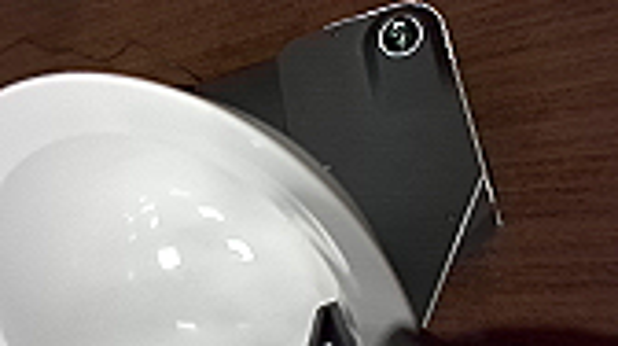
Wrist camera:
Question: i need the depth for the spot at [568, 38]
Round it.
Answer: 0.47 metres

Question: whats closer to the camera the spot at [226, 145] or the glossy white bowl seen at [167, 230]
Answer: The spot at [226, 145]

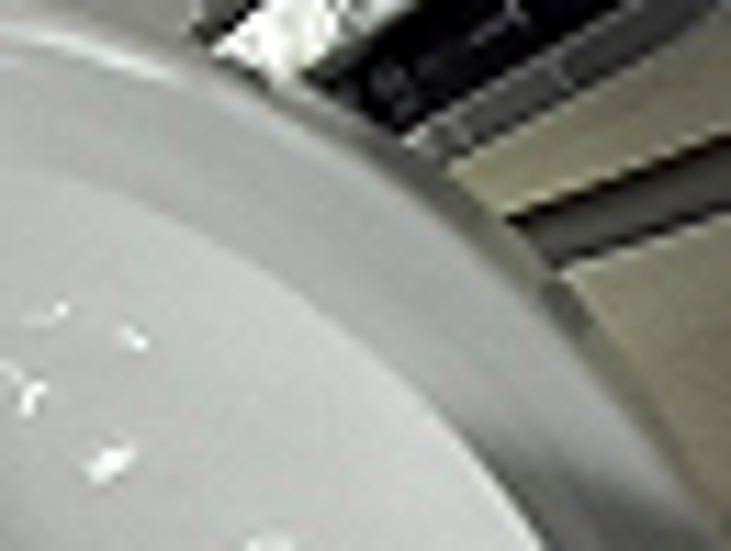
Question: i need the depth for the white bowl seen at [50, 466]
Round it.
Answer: 0.18 metres

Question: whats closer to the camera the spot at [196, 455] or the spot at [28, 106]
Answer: The spot at [28, 106]

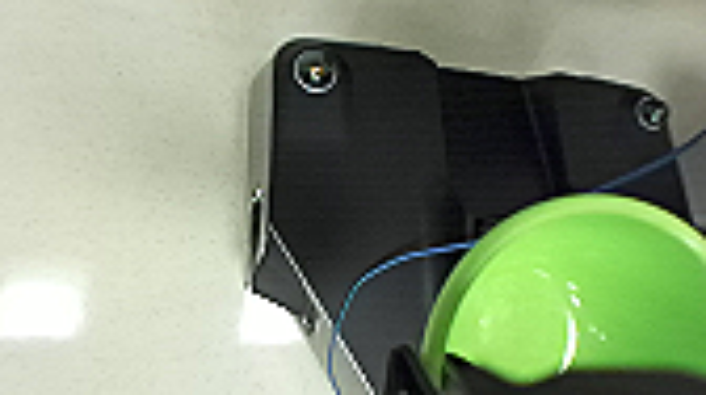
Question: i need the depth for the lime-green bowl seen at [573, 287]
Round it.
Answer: 0.16 metres

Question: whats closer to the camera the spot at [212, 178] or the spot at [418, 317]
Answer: The spot at [418, 317]

